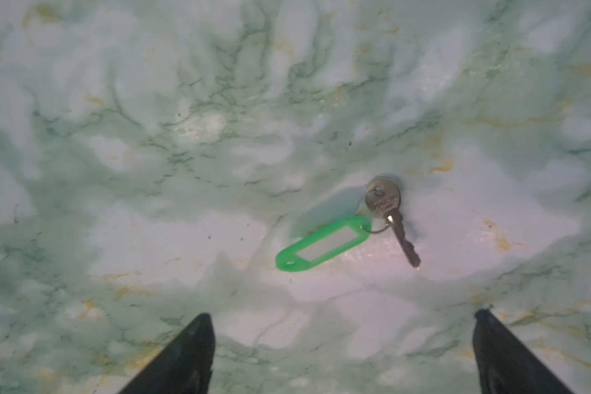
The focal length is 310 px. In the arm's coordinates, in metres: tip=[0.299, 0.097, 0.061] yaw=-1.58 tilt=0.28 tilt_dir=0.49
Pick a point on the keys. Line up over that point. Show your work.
Keys: at (322, 244)
Where the gripper would land: (352, 245)
Gap right in the image ~ -0.014 m
Gap up in the image ~ 0.000 m
Image right, in the arm's axes = (cos(yaw), sin(yaw)) = (cos(-1.58), sin(-1.58)) = (-0.009, -1.000)
Image up, in the arm's axes = (-sin(yaw), cos(yaw)) = (1.000, -0.009)
Move = gap right * image right + gap up * image up = -0.014 * (-0.009, -1.000) + 0.000 * (1.000, -0.009) = (0.000, 0.014) m
Goal = tip + move = (0.299, 0.097) + (0.000, 0.014) = (0.299, 0.111) m
Length of the move = sqrt(0.000**2 + 0.014**2) = 0.014 m
Already lined up (within 0.02 m)? 0.014 < 0.02, so yes
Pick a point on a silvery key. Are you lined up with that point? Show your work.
Silvery key: at (387, 203)
Where the gripper would land: (352, 245)
Gap right in the image ~ 0.016 m
Gap up in the image ~ 0.021 m
Image right, in the arm's axes = (cos(yaw), sin(yaw)) = (cos(-1.58), sin(-1.58)) = (-0.009, -1.000)
Image up, in the arm's axes = (-sin(yaw), cos(yaw)) = (1.000, -0.009)
Move = gap right * image right + gap up * image up = 0.016 * (-0.009, -1.000) + 0.021 * (1.000, -0.009) = (0.021, -0.016) m
Goal = tip + move = (0.299, 0.097) + (0.021, -0.016) = (0.320, 0.081) m
Length of the move = sqrt(0.021**2 + (-0.016)**2) = 0.026 m
Lined up (within 0.02 m)? 0.026 >= 0.02, so no
